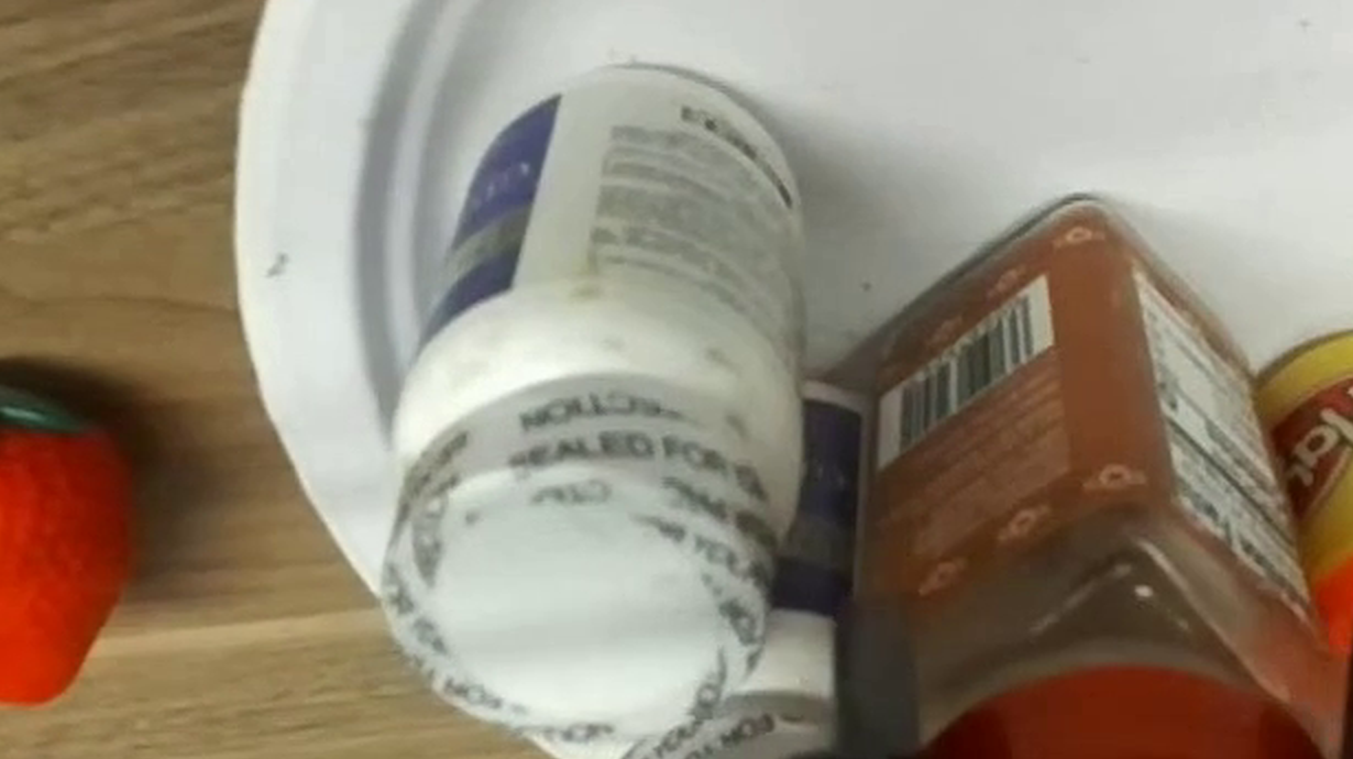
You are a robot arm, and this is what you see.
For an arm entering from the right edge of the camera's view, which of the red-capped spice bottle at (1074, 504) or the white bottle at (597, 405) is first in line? The red-capped spice bottle.
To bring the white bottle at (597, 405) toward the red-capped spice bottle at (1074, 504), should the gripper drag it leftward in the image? No.
